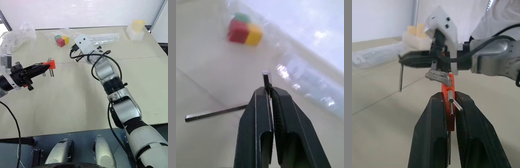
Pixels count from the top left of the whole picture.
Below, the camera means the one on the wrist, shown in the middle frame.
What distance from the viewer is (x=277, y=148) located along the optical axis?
69 mm

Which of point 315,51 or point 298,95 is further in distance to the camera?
point 315,51

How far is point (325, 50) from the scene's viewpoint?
58.4 centimetres

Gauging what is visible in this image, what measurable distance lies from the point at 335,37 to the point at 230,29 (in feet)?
1.389

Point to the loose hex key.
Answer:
(214,113)

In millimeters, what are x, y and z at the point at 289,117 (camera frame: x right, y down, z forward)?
(14, 16, 65)

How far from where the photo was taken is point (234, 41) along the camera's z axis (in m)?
0.347

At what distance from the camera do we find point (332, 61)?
60.1cm

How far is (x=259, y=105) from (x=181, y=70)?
0.697 ft

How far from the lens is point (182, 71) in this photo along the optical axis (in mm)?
228

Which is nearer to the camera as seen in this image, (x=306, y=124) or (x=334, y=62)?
(x=306, y=124)

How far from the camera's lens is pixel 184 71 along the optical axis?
23.0cm

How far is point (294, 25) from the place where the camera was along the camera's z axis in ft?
1.836

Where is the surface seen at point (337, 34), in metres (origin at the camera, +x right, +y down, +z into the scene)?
(0.288, -0.187, 0.539)

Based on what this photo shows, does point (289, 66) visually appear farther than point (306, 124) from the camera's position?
Yes

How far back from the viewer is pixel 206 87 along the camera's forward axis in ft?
0.751

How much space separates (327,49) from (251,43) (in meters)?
0.362

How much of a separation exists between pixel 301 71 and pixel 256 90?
0.935 ft
